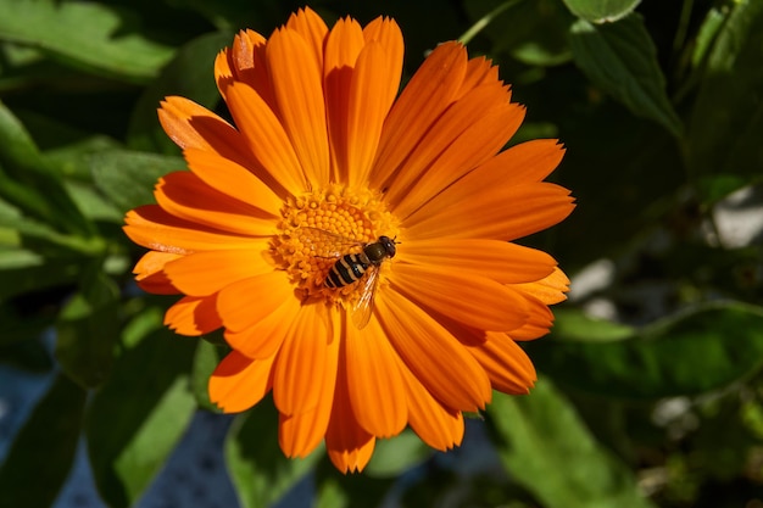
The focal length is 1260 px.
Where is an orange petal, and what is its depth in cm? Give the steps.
Pixel: (491, 212)
Edge pixels: (402, 223), (572, 202)
Size in pixels = √((572 - 402)² + (223 - 202)²) = 171 px
Physical size ≈ 2.2 cm
Depth = focal length × physical size / size in pixels = 1260 × 2.2 / 171 = 16.2 cm
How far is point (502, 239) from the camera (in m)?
0.164
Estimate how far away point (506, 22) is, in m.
0.192
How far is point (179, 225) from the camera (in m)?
0.162
